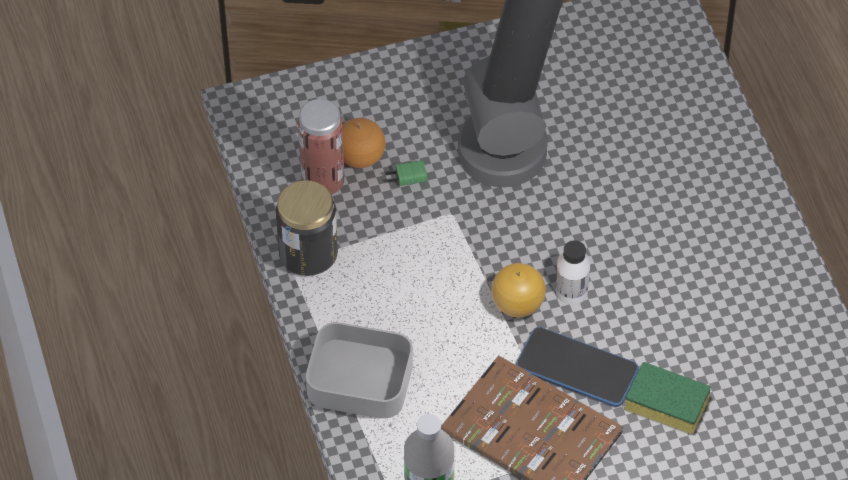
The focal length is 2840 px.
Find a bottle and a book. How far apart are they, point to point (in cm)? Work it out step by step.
Bottle: pixel (573, 273), depth ~ 379.0 cm
Book: pixel (531, 426), depth ~ 372.0 cm
Offset in the image plane ~ 20.8 cm
Depth offset = 379.0 - 372.0 = 7.0 cm
Distance = sqrt(offset in the image plane**2 + depth offset**2) = sqrt(20.8**2 + 7.0**2) = 21.9 cm
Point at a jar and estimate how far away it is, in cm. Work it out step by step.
Position in the image: (306, 228)
Edges: (303, 180), (310, 275)
Size in the image = sqrt((310 - 303)**2 + (275 - 180)**2) = 95 px
Actual size ~ 13.5 cm
Depth = focal length * actual size / size in the image = 2840 * 13.5 / 95 = 403.6 cm
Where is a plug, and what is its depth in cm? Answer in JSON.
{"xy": [409, 173], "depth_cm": 395.4}
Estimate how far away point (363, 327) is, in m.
3.777
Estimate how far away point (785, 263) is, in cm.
388.6
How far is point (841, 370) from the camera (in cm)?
378.4
